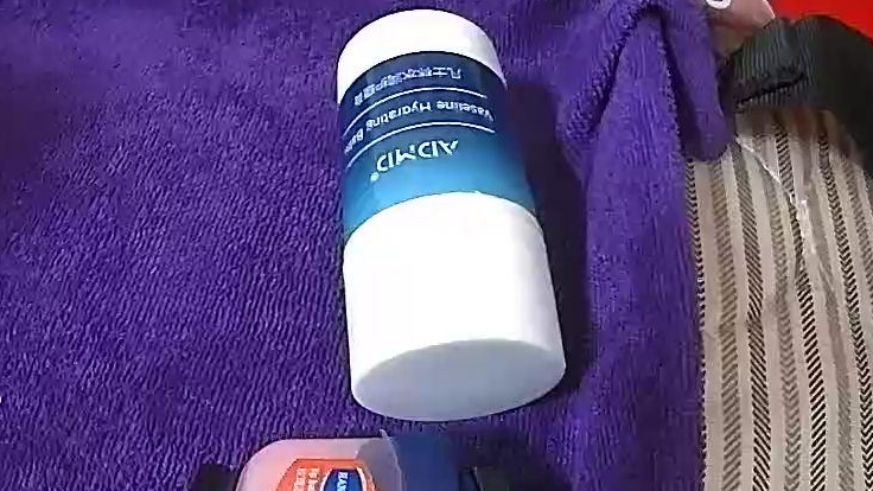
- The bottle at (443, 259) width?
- ~3.2 cm
